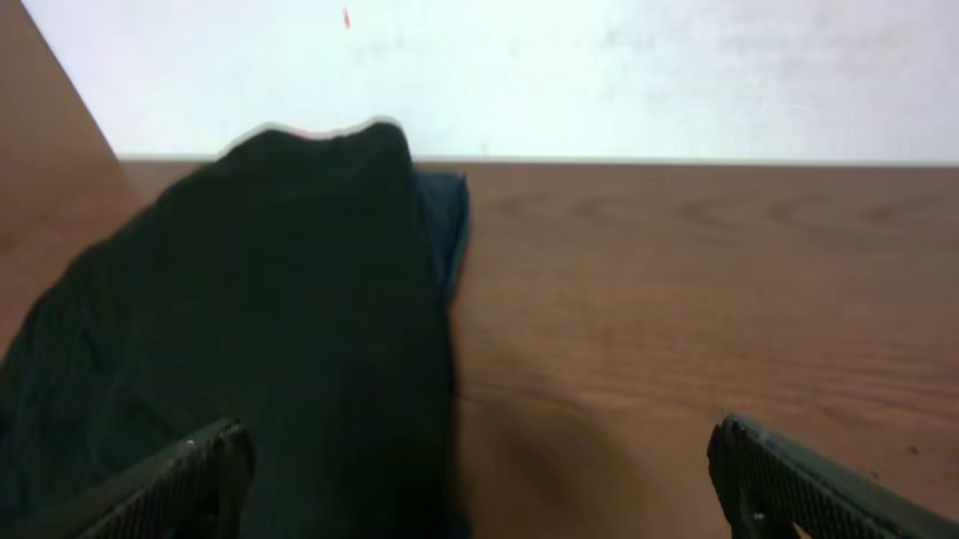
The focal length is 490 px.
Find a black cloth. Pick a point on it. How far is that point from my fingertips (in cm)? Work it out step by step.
Where the fingertips would meet: pixel (478, 442), depth ≈ 9.5 cm
Black cloth: pixel (247, 312), depth ≈ 31.9 cm
Ahead = object depth − fingertip depth = 31.9 − 9.5 = 22.4 cm
Right of the fingertips ≈ -15.4 cm
Down from the fingertips ≈ -0.6 cm
Straight-line distance = √(ahead² + right² + down²) = √(22.4² + (-15.4)² + (-0.6)²) = 27.2 cm
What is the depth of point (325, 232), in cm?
37.7
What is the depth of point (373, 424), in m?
0.290
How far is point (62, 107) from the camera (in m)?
0.572
